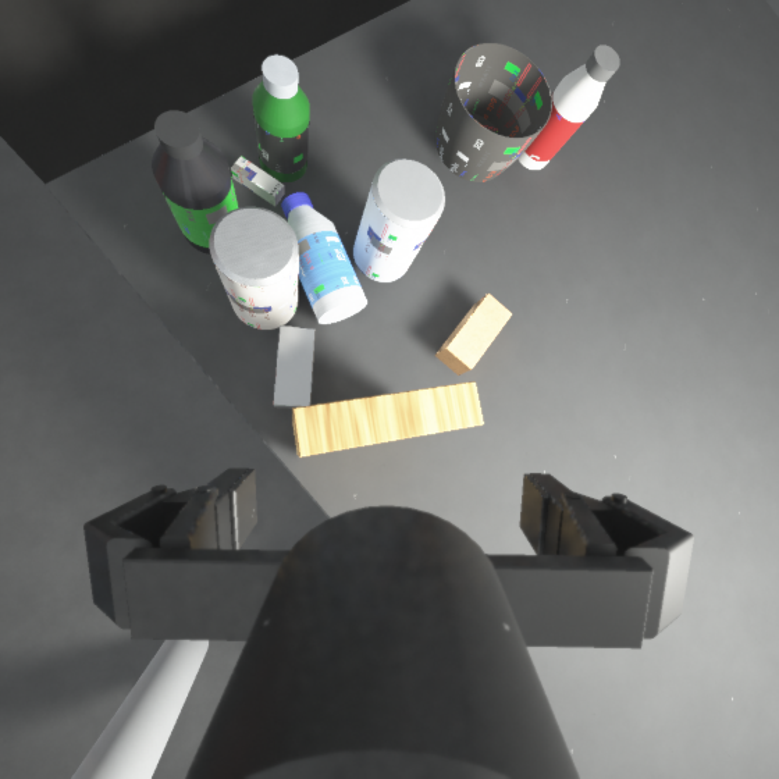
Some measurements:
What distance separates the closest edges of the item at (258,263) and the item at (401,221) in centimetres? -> 7.5cm.
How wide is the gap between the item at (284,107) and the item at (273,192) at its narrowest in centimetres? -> 0.8cm.
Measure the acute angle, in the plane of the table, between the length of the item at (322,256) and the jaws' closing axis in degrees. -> 65°.
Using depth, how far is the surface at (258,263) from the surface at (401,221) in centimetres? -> 12.5cm.
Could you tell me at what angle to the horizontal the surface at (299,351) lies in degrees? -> 0°.
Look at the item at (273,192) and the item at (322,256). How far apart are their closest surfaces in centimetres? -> 1.7cm.
